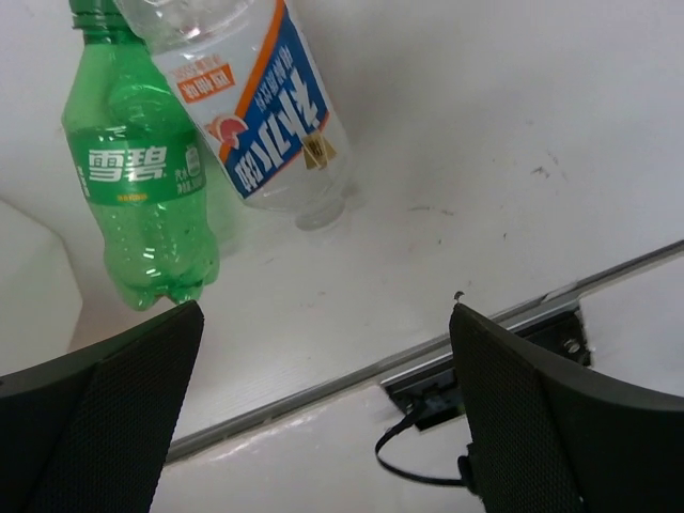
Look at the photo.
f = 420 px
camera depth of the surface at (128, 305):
23 centimetres.
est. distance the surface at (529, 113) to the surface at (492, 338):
20 centimetres.
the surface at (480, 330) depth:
12 centimetres.
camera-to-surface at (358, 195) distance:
28 centimetres.
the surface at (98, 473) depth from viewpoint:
9 centimetres.
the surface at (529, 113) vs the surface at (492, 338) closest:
The surface at (492, 338).
